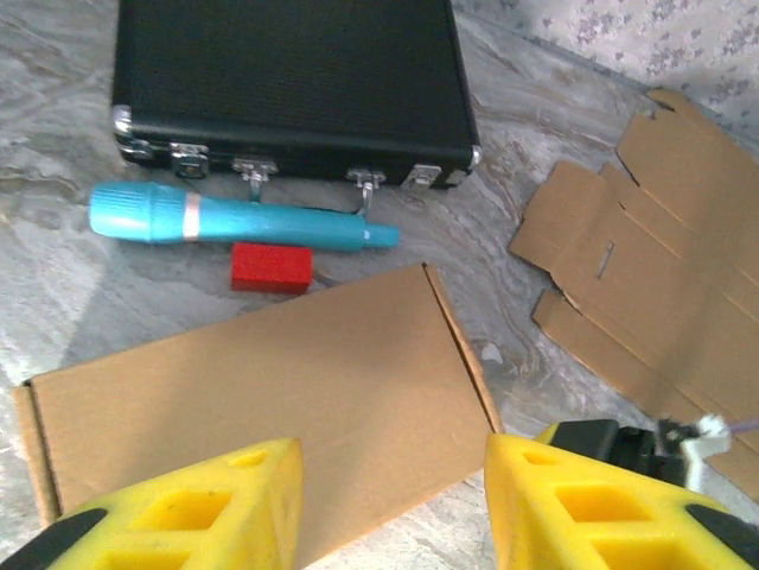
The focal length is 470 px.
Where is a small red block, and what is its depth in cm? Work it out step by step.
Position in the image: (270, 267)
Opposite edges: (231, 266), (312, 271)
Size in pixels = sqrt((312 - 231)^2 + (271 - 266)^2) = 81 px
Real size ≈ 6.0 cm
Distance = focal length * real size / size in pixels = 470 * 6.0 / 81 = 34.8 cm
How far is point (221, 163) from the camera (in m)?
0.365
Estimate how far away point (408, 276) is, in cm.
36.4
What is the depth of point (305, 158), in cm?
37.8
